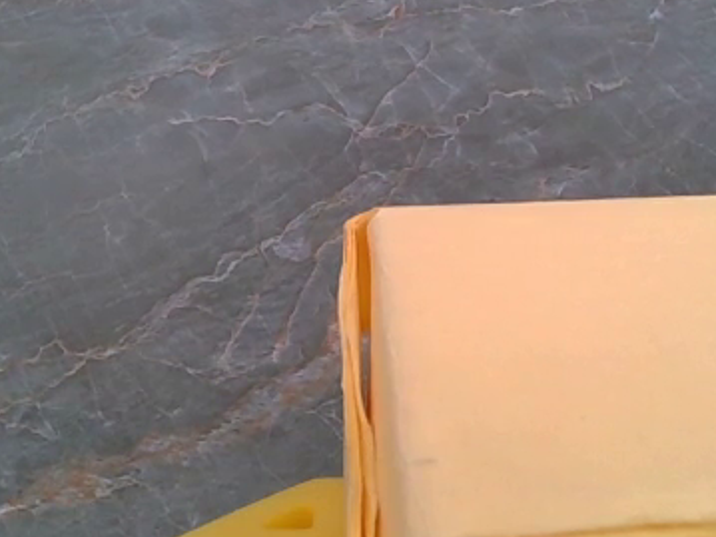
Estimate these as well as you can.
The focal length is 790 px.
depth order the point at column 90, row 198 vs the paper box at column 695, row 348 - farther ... The point at column 90, row 198.
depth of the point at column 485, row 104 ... 9.9 in.
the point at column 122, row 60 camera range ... 9.7 in.
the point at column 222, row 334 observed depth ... 8.2 in.
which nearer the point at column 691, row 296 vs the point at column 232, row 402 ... The point at column 691, row 296.
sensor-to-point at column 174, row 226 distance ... 8.7 in.
